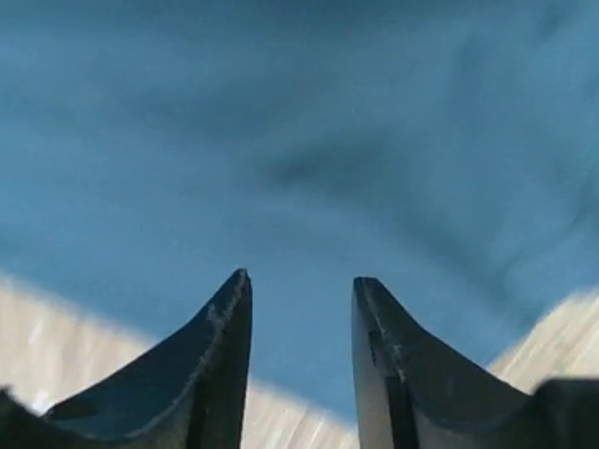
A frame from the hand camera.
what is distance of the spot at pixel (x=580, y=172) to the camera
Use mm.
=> Approx. 193 mm.
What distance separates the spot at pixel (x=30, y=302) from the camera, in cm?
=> Approx. 30 cm.
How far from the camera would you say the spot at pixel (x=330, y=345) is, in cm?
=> Approx. 27 cm.
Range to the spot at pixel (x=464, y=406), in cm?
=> Approx. 7 cm.
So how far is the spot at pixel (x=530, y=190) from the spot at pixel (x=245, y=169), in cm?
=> Approx. 9 cm.
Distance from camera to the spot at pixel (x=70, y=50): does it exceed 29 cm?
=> No.
